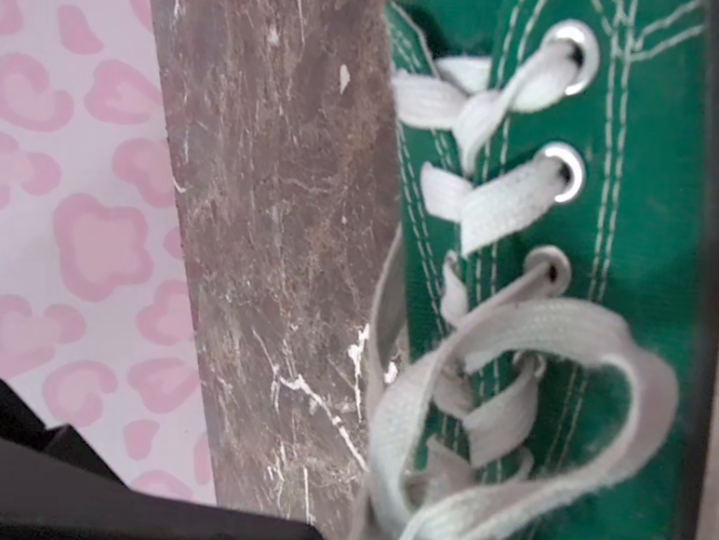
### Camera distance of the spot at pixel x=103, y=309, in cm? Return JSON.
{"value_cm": 66.2}

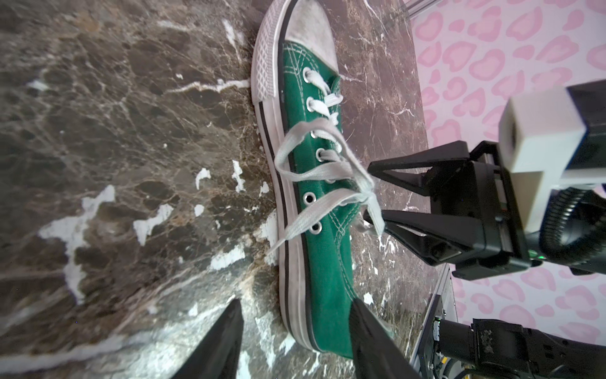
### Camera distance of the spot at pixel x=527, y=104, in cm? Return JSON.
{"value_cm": 11.8}

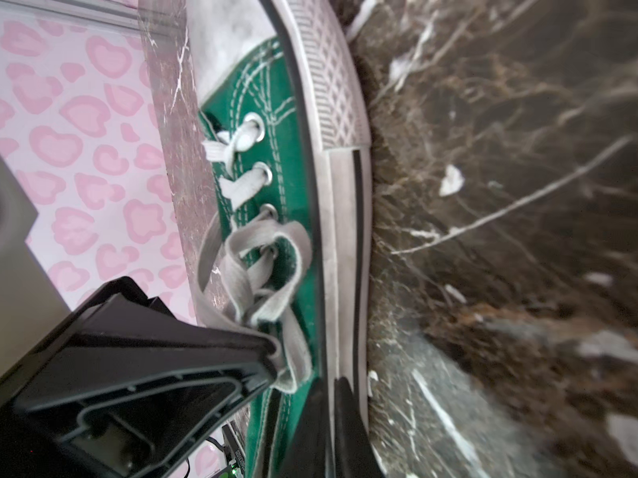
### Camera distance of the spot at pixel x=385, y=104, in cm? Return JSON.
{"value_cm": 9.3}

